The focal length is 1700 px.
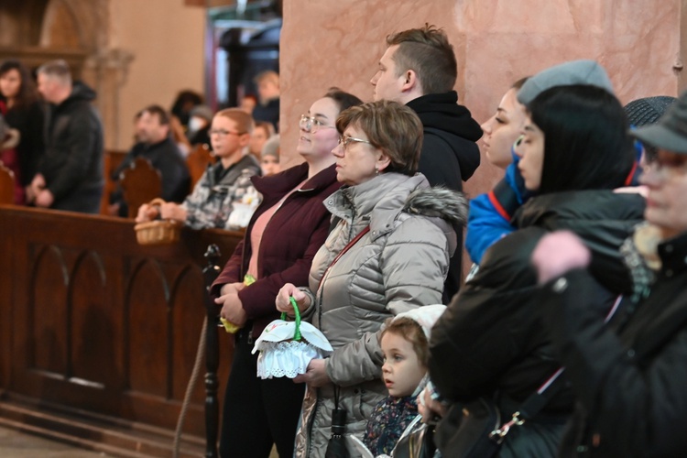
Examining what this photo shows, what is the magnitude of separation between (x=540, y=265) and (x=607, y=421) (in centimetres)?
27

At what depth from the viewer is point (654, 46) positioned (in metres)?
6.22

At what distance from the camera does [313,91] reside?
22.4ft

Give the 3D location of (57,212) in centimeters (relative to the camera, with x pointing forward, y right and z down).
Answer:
(935, -157, -9)

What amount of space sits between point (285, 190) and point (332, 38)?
98cm

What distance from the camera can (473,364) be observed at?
3.40 metres

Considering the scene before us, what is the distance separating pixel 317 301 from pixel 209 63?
1952 centimetres

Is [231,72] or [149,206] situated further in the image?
[231,72]

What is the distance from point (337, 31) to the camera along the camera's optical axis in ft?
22.0

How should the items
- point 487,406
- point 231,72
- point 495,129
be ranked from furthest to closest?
point 231,72 → point 495,129 → point 487,406

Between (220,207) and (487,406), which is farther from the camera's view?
(220,207)

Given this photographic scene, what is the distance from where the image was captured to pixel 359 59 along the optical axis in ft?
21.7

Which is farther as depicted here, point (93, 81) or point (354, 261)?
point (93, 81)

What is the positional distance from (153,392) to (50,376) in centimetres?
100

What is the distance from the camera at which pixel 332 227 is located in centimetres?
540

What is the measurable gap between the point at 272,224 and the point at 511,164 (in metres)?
1.94

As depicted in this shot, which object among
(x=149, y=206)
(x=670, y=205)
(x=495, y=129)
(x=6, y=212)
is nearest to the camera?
(x=670, y=205)

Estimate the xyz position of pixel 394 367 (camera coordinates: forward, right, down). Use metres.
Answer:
(4.51, 0.13, 0.37)

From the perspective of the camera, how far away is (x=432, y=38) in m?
5.58

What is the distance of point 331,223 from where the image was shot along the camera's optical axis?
18.0 ft

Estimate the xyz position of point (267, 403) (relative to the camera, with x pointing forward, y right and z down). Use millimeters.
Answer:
(5647, -250, 578)

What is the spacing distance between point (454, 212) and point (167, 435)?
391 cm

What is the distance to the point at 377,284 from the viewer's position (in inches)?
193
